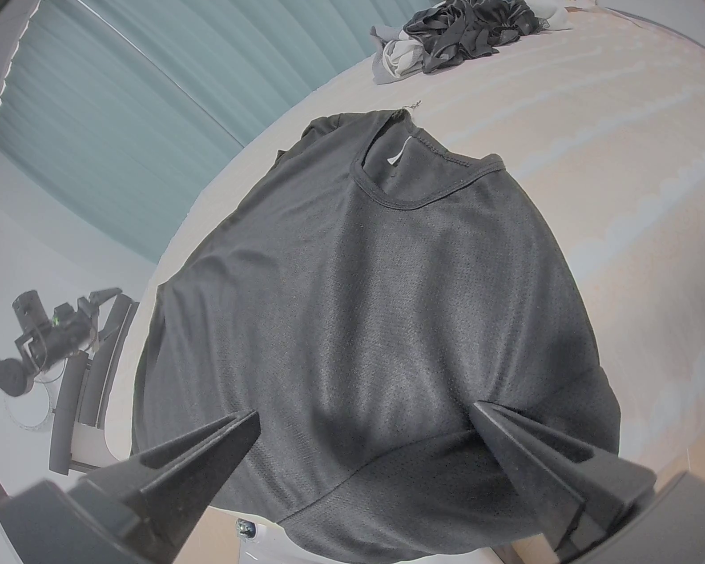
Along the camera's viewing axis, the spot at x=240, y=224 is 33.4 centimetres out.
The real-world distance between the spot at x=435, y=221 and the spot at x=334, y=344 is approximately 9.7 centimetres.
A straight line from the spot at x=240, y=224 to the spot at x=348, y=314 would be 28.4 centimetres long.
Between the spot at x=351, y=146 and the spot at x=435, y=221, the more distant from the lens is the spot at x=351, y=146.
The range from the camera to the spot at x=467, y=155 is 15.7 centimetres.
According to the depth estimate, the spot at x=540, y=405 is 6.4 centimetres from the camera.
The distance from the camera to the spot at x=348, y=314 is 13.5 centimetres.
